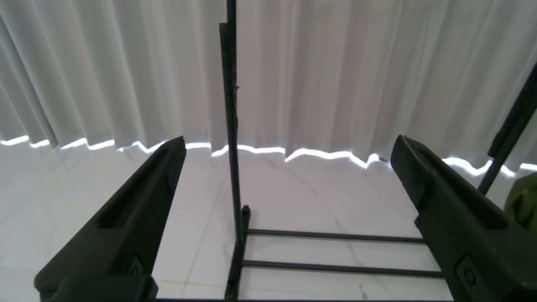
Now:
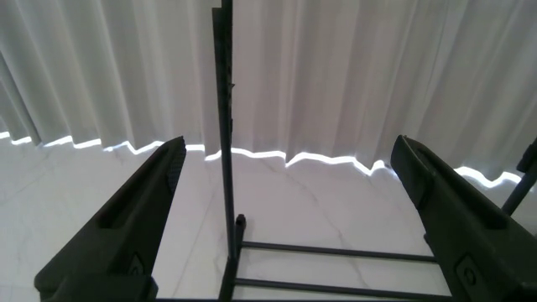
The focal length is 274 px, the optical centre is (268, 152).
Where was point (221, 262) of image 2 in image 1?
[230, 248]
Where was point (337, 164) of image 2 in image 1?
[335, 159]
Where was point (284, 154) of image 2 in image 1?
[283, 150]
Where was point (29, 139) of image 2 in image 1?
[47, 142]
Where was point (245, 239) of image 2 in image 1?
[250, 227]
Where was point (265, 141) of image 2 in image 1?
[266, 138]
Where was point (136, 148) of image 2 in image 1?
[147, 147]
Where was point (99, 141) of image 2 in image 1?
[112, 142]
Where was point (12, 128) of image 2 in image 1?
[31, 132]
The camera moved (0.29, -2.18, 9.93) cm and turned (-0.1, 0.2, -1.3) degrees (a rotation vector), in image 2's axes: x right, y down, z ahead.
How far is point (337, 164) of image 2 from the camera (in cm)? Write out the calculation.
Match in image 1: (335, 159)
Lens distortion: small
Without the rotation = (335, 159) rotated by (0.1, -0.2, 1.3) degrees = (334, 160)
Parallax in y = 160 − 164 = -4 px, too small to triangulate
Depth by eye ≈ 141.5 cm
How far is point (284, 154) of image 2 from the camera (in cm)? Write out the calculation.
Match in image 1: (283, 150)
Lens distortion: small
Without the rotation = (283, 150) rotated by (0.1, -0.2, 1.3) degrees = (282, 150)
Parallax in y = 150 − 154 = -4 px, too small to triangulate
Depth by eye ≈ 139.4 cm
